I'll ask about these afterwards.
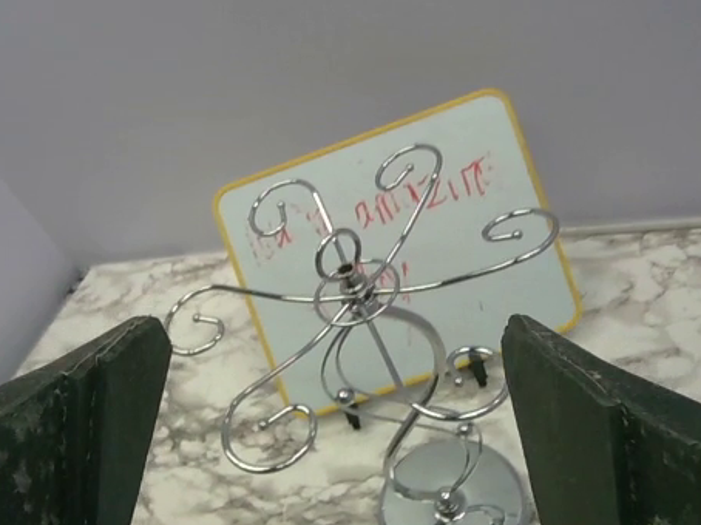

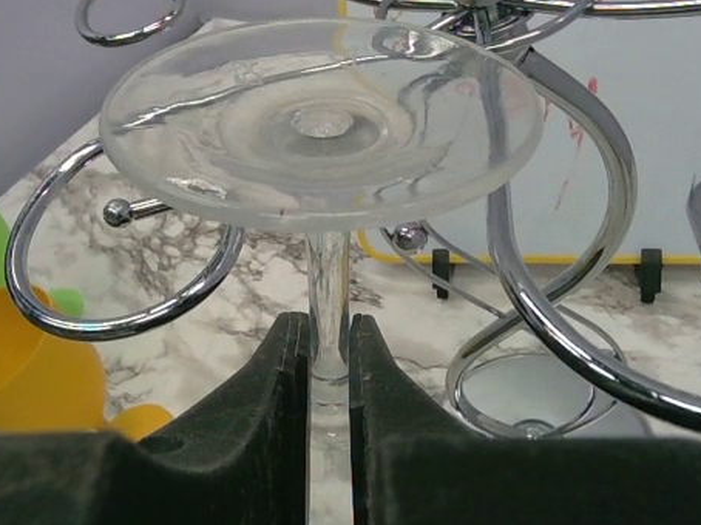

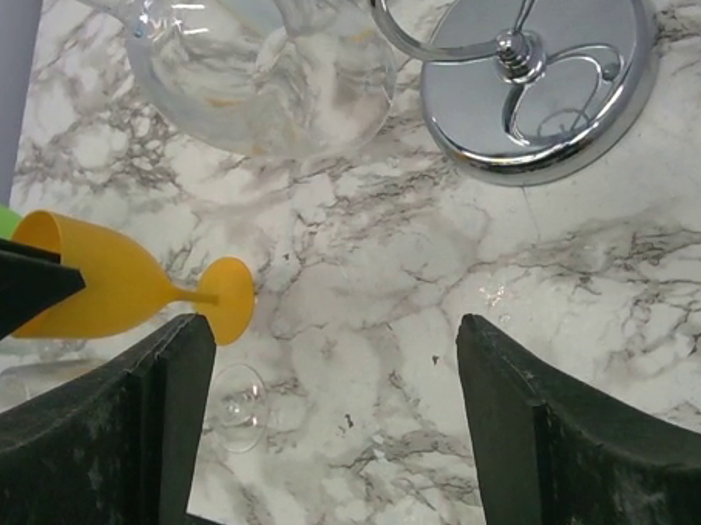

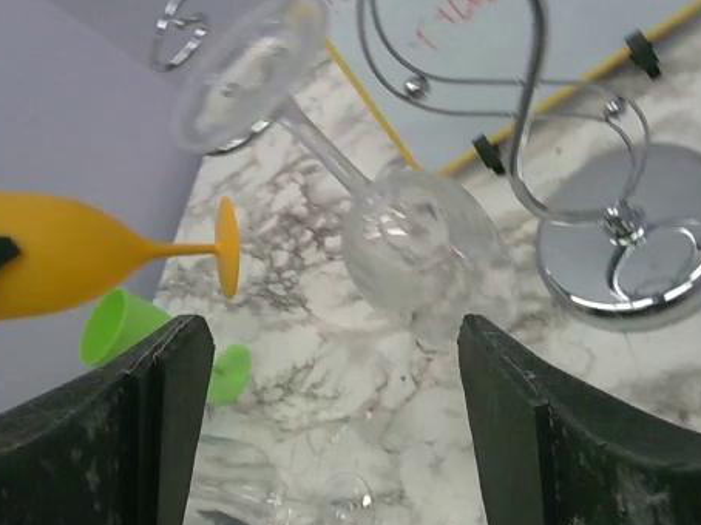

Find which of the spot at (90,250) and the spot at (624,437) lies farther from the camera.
The spot at (90,250).
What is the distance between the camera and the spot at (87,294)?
379 mm.
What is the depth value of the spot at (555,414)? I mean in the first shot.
109 mm.
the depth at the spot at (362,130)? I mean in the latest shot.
750 mm.
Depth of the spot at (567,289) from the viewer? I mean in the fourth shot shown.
445 mm.
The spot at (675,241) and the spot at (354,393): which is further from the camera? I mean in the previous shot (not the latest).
The spot at (354,393).
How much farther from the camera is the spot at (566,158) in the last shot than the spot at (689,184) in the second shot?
113 mm.
